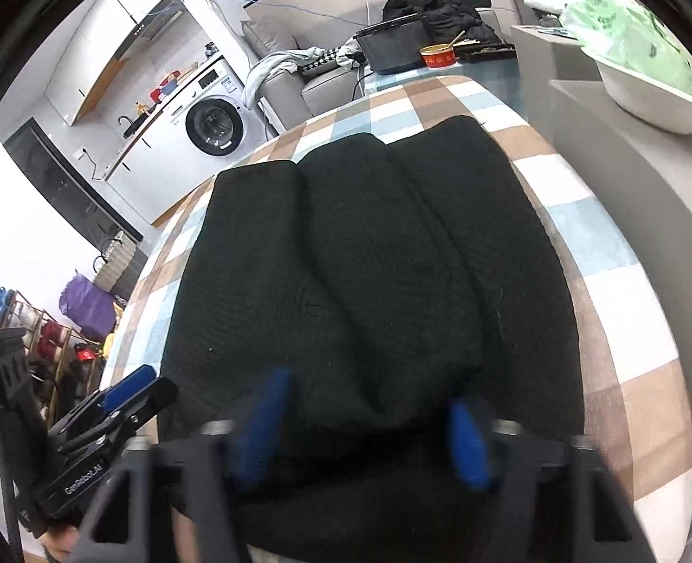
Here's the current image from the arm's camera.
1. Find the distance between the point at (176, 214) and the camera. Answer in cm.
Approximately 59.5 cm.
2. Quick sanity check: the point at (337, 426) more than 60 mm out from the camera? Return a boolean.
True
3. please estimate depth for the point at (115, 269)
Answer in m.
1.288 m, roughly.
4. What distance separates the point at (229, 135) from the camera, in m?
It's roughly 1.895 m from the lens.
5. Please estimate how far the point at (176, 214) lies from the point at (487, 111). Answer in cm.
67.2 cm or so.
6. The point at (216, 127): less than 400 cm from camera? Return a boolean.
True
